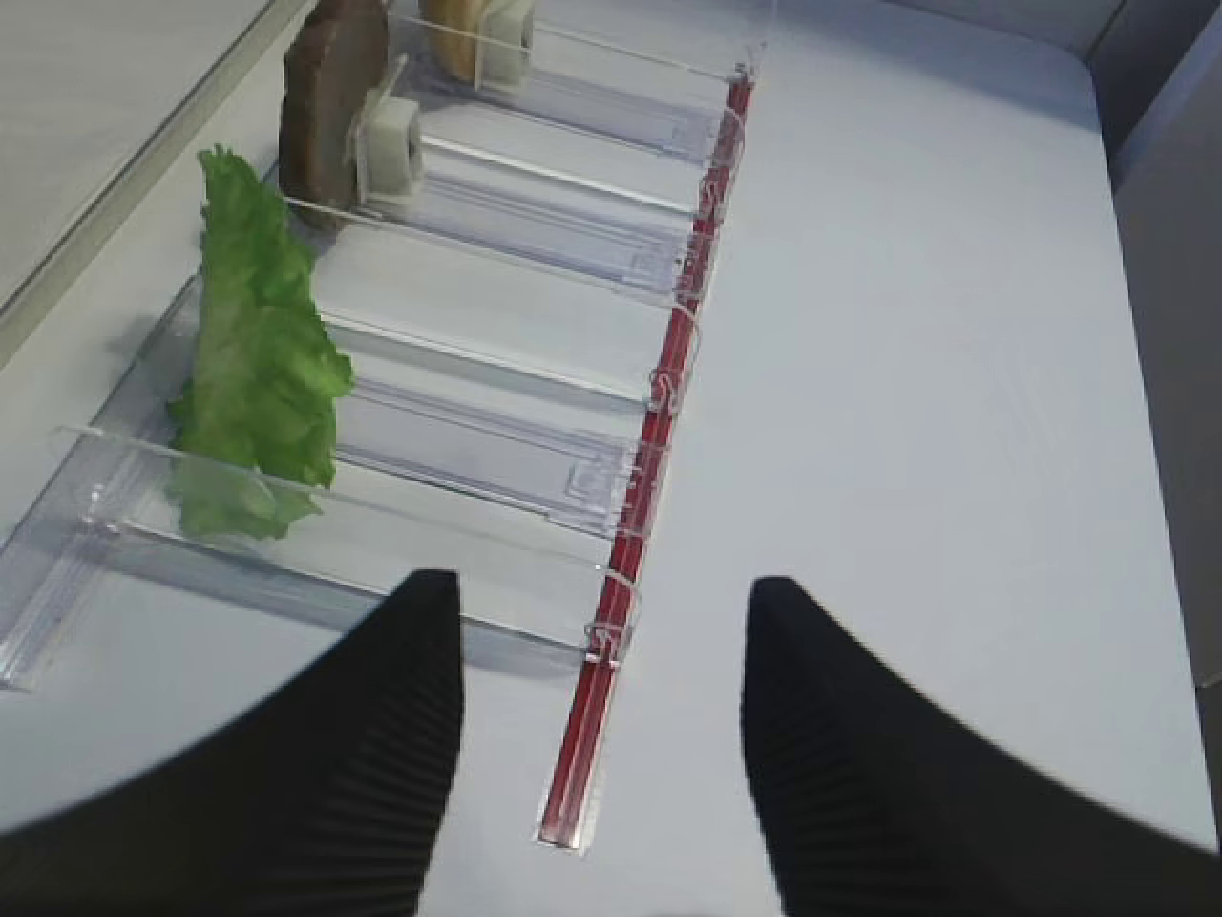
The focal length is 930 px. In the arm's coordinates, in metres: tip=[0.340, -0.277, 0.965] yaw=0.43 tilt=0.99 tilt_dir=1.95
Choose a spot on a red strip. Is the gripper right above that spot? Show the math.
Red strip: at (596, 682)
Where the gripper would land: (562, 866)
Gap right in the picture ≈ 0.009 m
Gap up in the picture ≈ 0.052 m
Picture right, in the arm's axes = (cos(yaw), sin(yaw)) = (cos(0.43), sin(0.43)) = (0.909, 0.417)
Picture up, in the arm's axes = (-sin(yaw), cos(yaw)) = (-0.417, 0.909)
Move = gap right × picture right + gap up × picture up = 0.009 × (0.909, 0.417) + 0.052 × (-0.417, 0.909) = (-0.014, 0.051) m
Target = tip + move = (0.340, -0.277) + (-0.014, 0.051) = (0.326, -0.226) m
Length of the move = √((-0.014)² + 0.051²) = 0.053 m
Lined up (within 0.02 m)? 0.053 ≥ 0.02, so no
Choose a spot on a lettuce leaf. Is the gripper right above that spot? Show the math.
Lettuce leaf: at (256, 405)
Where the gripper would land: (562, 866)
Gap right in the picture ≈ -0.094 m
Gap up in the picture ≈ 0.110 m
Picture right, in the arm's axes = (cos(yaw), sin(yaw)) = (cos(0.43), sin(0.43)) = (0.909, 0.417)
Picture up, in the arm's axes = (-sin(yaw), cos(yaw)) = (-0.417, 0.909)
Move = gap right × picture right + gap up × picture up = -0.094 × (0.909, 0.417) + 0.110 × (-0.417, 0.909) = (-0.131, 0.061) m
Target = tip + move = (0.340, -0.277) + (-0.131, 0.061) = (0.209, -0.216) m
Length of the move = √((-0.131)² + 0.061²) = 0.145 m
Lined up (within 0.02 m)? 0.145 ≥ 0.02, so no
